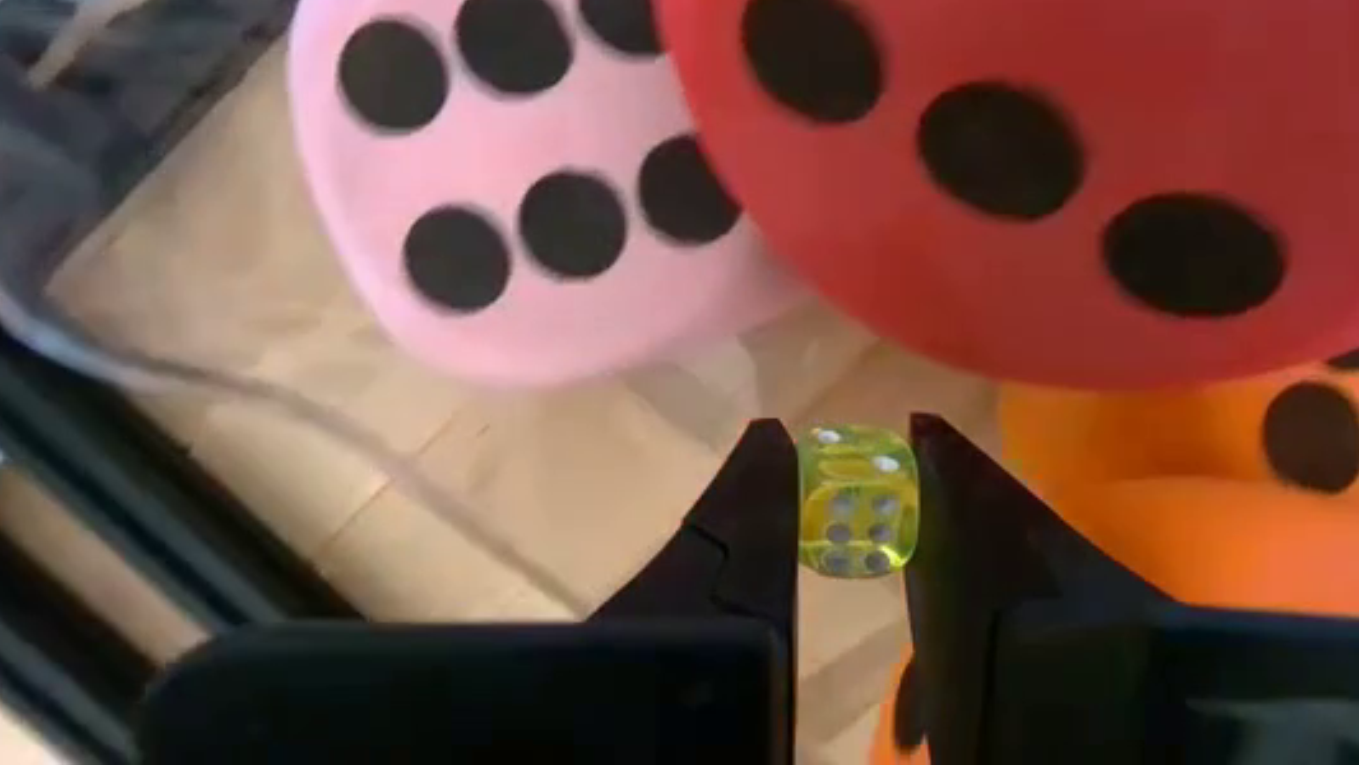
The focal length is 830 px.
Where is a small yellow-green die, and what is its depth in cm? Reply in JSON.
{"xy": [857, 467], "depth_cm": 9.2}
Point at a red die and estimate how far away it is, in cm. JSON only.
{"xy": [1102, 80], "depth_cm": 8.0}
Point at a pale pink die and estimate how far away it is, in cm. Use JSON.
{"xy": [552, 253], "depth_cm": 13.9}
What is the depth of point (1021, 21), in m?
0.079
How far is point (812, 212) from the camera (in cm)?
11.2
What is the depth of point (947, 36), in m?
0.084
